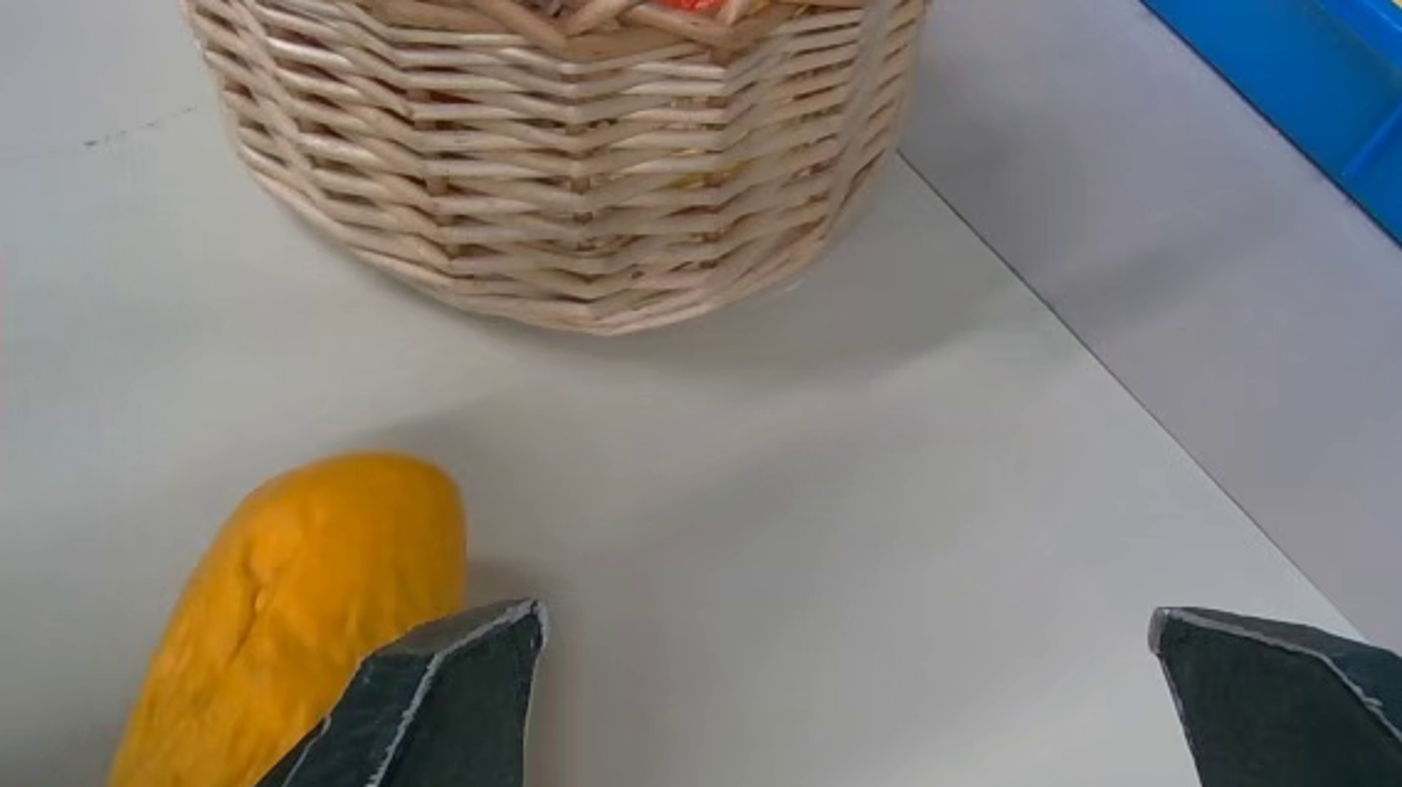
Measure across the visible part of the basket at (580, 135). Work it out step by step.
Physical size ~ 16.6 cm
Opposite edges: (235, 135), (889, 135)
Size in the image = 889 - 235 = 654 px
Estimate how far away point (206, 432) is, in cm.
22.5
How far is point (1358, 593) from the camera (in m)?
0.284
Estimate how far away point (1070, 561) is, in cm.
26.5
